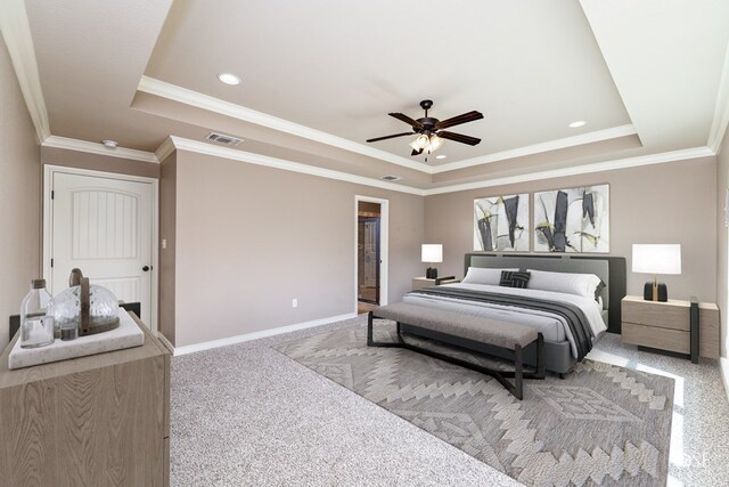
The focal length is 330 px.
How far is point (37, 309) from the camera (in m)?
1.104
